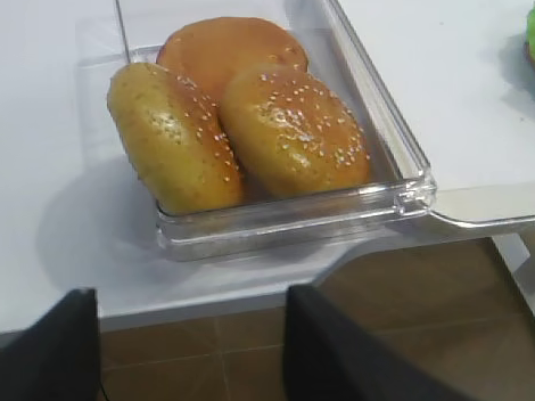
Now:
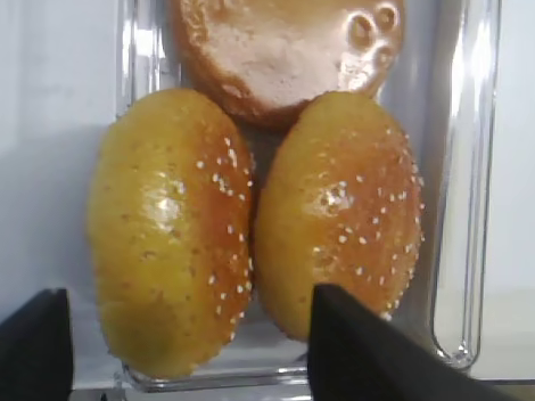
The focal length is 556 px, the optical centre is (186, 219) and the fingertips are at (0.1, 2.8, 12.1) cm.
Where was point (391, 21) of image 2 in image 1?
[294, 53]
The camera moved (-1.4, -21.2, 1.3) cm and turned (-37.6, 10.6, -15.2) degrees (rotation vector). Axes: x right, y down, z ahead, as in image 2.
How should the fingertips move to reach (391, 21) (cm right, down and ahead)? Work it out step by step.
In image 1: (294, 53)
Lens distortion: small
Without the rotation = (294, 53) rotated by (37.6, -10.6, 15.2) degrees = (346, -472)
Disparity in y = -472 − 21 = -493 px
Pixels from centre = -472 − 219 = -691 px
Depth = (focal length × move down − pixels from centre × move ahead) ÷ disparity = (556 × (-21.2) − (-691) × 1.3) ÷ (-493) = (-11787.2 − (-898.3)) ÷ (-493) = -10888.9 ÷ (-493) = 22.1 cm
Right of the camera ≈ 8.0 cm
Down from the camera ≈ -7.8 cm
Offset = (right, down, depth) − fingertips = (8.0, -7.8, 22.1) − (0.1, 2.8, 12.1) = (7.9, -10.6, 10.0) cm
Is that point where the fingertips would close? no
